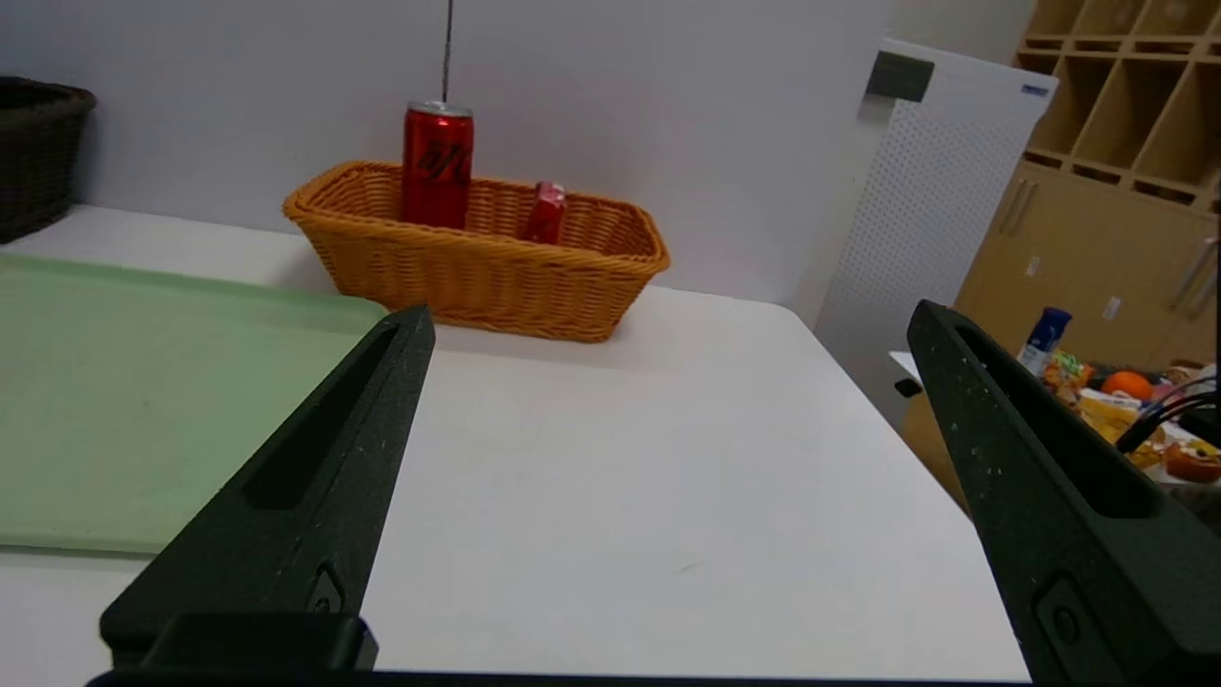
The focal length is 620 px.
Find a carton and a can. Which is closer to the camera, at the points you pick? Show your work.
Carton: pixel (546, 212), depth ≈ 56.1 cm
Can: pixel (438, 165), depth ≈ 48.9 cm
Compare the depths: 48.9 < 56.1
Answer: can
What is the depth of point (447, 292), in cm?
48.9
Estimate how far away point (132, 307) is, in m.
0.426
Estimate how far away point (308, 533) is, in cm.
7.4
